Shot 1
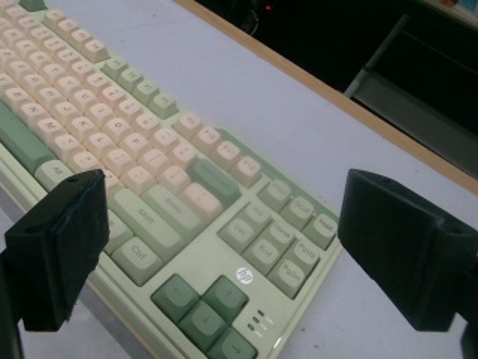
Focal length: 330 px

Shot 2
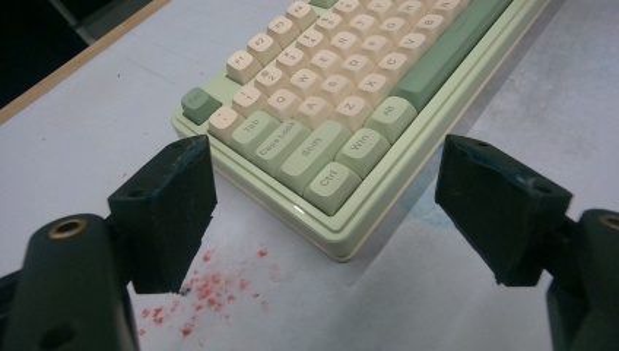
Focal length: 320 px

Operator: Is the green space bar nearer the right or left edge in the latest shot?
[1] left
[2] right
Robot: 2
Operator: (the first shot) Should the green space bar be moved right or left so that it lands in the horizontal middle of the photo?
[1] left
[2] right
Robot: 2
